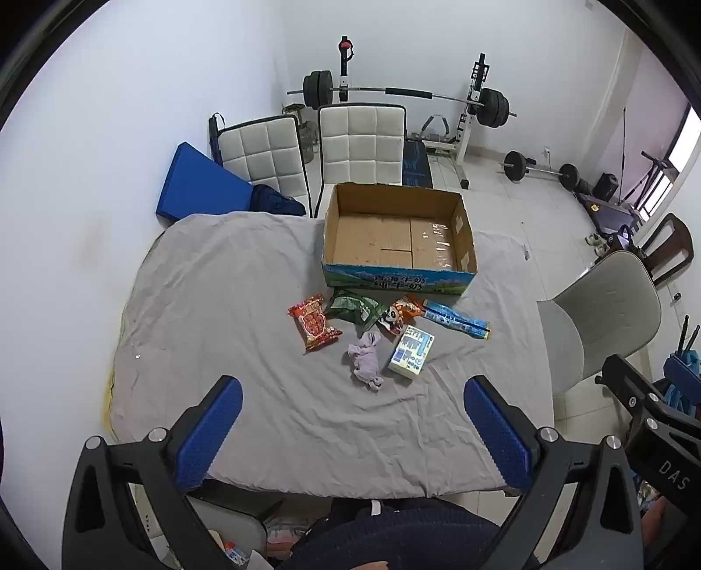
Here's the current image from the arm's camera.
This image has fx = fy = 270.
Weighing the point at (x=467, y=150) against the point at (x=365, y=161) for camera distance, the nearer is the point at (x=365, y=161).
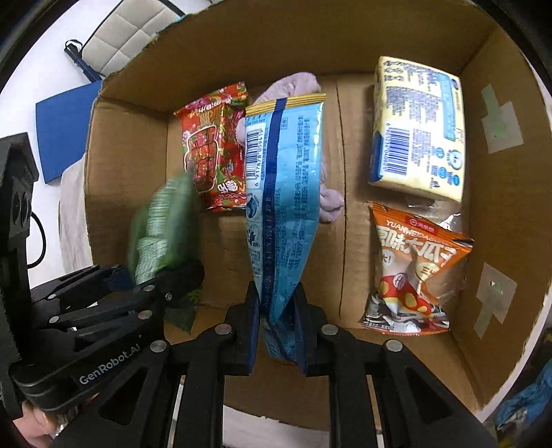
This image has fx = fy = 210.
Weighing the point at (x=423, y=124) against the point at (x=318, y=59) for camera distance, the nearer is the point at (x=423, y=124).
